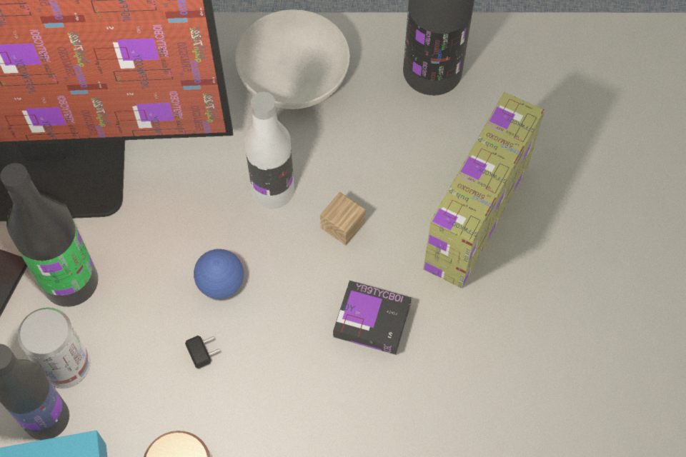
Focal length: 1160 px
From this vantage point, how far off is the plug at pixel (199, 350)?
[1] 1.51 m [2] 2.75 m
Answer: 1
For my depth test, please say which of the spot at (229, 46) and the spot at (41, 425) is the farther object.
[1] the spot at (41, 425) [2] the spot at (229, 46)
Answer: 2
2.9 m: is the ball at pixel (219, 273) farther than that from the camera?
[1] Yes [2] No
Answer: 2
In this picture, how far from the camera is the bottle at pixel (48, 240)?
[1] 2.62 m [2] 4.92 m [3] 1.39 m
Answer: 3
Who is nearer to the camera, the spot at (161, 66) or the spot at (337, 9)?
[1] the spot at (337, 9) [2] the spot at (161, 66)
Answer: 2
